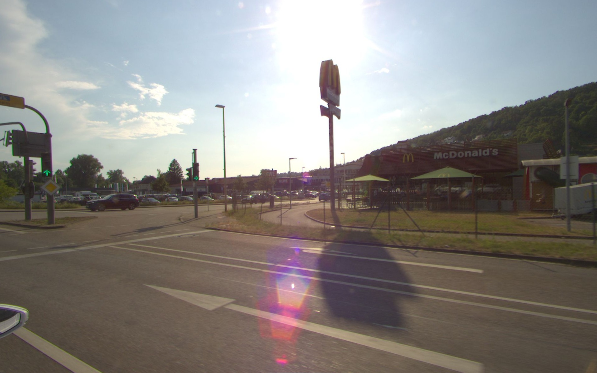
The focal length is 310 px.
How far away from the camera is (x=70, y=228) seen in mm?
13721

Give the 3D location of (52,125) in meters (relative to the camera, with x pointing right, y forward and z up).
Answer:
(-12.15, 15.03, 3.14)

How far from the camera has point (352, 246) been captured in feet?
28.5

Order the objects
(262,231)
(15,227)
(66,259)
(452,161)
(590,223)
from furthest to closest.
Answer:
1. (452,161)
2. (590,223)
3. (15,227)
4. (262,231)
5. (66,259)

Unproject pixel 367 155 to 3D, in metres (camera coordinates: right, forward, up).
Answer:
(8.59, 38.18, 4.45)

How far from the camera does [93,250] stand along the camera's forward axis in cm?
838

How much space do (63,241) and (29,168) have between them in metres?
11.1

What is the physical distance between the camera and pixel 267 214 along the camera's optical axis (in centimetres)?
2432

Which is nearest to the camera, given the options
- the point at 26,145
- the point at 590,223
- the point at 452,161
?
the point at 590,223

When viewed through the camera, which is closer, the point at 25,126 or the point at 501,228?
the point at 501,228

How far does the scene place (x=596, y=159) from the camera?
18884 mm

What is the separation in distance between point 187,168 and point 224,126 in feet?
19.1

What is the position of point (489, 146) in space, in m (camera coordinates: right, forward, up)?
(18.27, 29.25, 4.18)

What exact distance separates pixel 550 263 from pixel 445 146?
89.6 feet

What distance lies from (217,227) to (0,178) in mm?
35542

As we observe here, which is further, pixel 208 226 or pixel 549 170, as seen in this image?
pixel 549 170

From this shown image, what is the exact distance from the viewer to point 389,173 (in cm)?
3288

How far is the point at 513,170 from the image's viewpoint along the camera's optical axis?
2722 cm

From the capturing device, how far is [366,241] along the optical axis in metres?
9.03

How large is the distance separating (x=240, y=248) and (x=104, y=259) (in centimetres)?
322

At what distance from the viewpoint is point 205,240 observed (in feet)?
32.6

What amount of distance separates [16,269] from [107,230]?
7.01m

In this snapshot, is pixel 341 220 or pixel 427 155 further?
pixel 427 155
